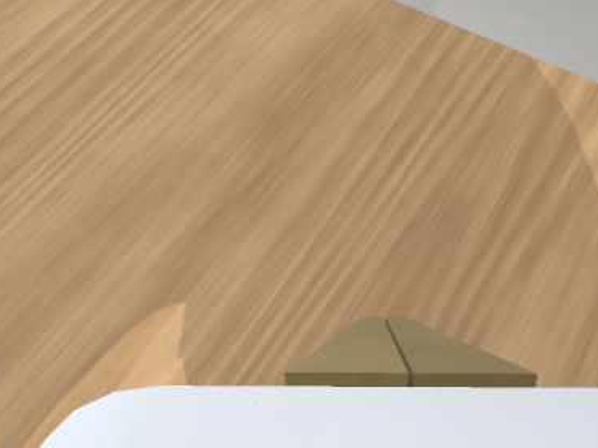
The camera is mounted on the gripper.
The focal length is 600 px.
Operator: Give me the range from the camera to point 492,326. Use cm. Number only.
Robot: 14.2
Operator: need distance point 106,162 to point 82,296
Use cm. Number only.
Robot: 4.2
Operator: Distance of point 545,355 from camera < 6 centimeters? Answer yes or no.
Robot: no
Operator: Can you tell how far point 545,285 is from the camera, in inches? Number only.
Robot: 5.8
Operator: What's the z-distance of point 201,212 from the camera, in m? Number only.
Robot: 0.164
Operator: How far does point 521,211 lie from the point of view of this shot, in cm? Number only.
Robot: 16.0
